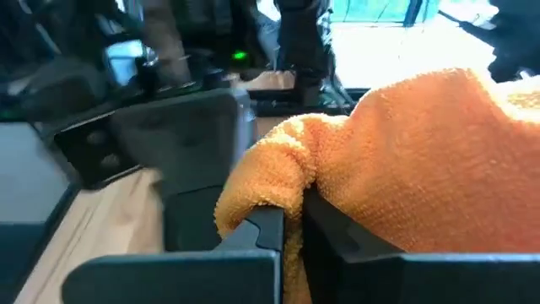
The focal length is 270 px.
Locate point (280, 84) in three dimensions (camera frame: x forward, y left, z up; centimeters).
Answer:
(49.2, -1.7, 12.3)

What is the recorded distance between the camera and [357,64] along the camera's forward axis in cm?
60.6

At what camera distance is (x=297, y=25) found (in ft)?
1.359

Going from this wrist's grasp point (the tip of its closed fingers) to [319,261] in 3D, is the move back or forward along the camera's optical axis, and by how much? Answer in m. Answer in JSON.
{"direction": "back", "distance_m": 0.042}

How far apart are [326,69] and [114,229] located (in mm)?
394

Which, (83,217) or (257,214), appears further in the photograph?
(83,217)

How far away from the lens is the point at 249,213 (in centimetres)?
8.2

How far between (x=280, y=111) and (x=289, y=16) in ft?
0.482

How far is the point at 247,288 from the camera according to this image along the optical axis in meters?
0.035

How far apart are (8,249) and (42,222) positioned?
3.7cm

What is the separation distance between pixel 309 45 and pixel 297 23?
40 mm

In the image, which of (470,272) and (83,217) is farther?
(83,217)

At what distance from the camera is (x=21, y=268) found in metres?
0.285

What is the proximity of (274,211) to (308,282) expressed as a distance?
2.3 centimetres

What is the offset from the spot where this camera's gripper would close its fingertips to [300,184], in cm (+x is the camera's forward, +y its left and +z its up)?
(-1.7, 0.1, 0.8)

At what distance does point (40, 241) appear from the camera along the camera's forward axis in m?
0.306

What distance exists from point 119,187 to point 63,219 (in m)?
0.069

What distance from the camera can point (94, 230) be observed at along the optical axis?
1.051 feet

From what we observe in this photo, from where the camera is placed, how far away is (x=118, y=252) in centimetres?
30.2

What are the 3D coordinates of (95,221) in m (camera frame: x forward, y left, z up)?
(0.327, 0.213, -0.084)

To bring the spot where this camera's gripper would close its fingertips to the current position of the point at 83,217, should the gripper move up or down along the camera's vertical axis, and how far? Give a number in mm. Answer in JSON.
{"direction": "down", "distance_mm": 61}

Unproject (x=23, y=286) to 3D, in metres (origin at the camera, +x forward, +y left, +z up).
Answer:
(0.275, 0.252, -0.136)

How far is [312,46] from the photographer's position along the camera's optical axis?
0.436 meters

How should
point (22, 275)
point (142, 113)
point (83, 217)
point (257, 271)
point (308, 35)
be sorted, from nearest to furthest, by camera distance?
point (257, 271), point (142, 113), point (22, 275), point (83, 217), point (308, 35)

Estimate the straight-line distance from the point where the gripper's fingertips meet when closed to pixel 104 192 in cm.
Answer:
34.0

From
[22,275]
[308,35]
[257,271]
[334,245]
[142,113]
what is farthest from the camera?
[308,35]

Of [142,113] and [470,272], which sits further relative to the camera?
[142,113]
